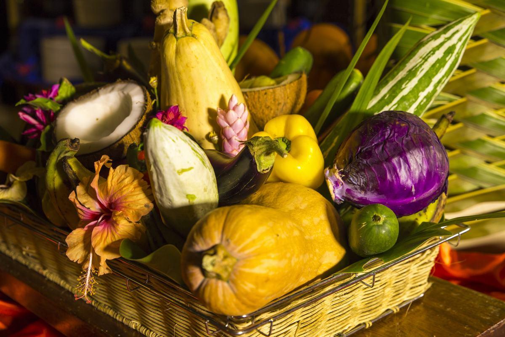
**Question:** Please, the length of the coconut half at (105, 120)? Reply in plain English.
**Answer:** The estimate for the length of the coconut half at (105, 120) is 5.8 in.

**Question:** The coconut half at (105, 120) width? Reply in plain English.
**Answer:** In reality, the coconut half at (105, 120) is 4.1 in wide.

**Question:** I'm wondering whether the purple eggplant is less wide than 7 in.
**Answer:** Yes

